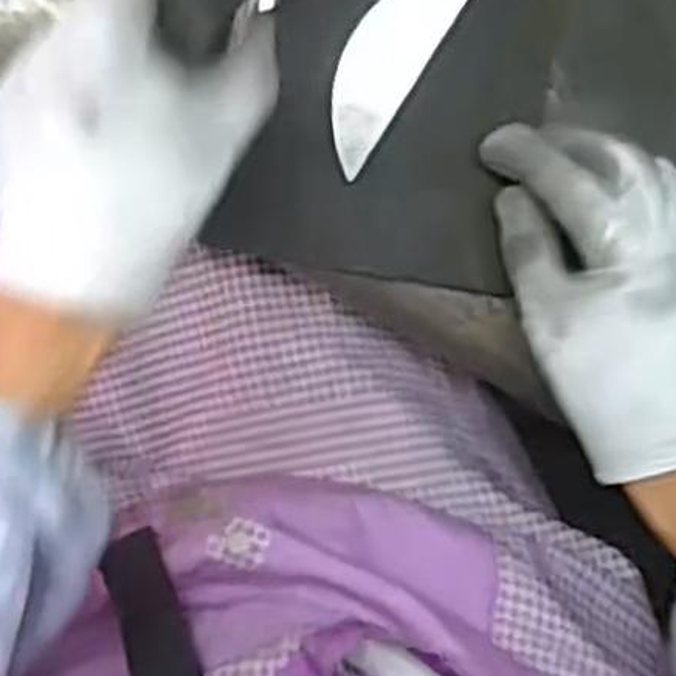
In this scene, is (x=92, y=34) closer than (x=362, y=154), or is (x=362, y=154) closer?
(x=92, y=34)

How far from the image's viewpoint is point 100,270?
0.37m

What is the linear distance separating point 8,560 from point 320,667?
0.382 ft

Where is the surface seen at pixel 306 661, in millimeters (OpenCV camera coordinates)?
(-11, 108, 430)

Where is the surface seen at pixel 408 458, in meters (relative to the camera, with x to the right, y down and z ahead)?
(0.030, 0.051, 0.549)

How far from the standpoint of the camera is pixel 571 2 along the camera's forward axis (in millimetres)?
509

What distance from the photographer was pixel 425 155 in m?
0.50

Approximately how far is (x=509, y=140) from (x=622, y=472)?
5.24 inches

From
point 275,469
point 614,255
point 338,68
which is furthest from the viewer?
point 275,469

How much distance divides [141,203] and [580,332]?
17.1 centimetres

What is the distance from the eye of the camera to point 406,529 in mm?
515

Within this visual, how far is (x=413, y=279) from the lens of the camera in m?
0.52

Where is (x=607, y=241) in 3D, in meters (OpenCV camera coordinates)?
(0.096, -0.035, 0.449)

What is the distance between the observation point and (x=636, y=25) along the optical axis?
1.686ft

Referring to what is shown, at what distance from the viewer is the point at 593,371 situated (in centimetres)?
45.5

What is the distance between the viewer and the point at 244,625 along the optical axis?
47.4 cm

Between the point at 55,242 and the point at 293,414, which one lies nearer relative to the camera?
the point at 55,242

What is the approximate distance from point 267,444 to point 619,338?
0.591 ft

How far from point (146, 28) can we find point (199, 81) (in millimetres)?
24

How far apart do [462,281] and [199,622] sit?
0.551ft

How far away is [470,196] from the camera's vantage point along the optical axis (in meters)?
0.50

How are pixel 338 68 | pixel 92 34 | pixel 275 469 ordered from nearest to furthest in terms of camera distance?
1. pixel 92 34
2. pixel 338 68
3. pixel 275 469

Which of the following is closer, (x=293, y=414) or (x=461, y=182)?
(x=461, y=182)
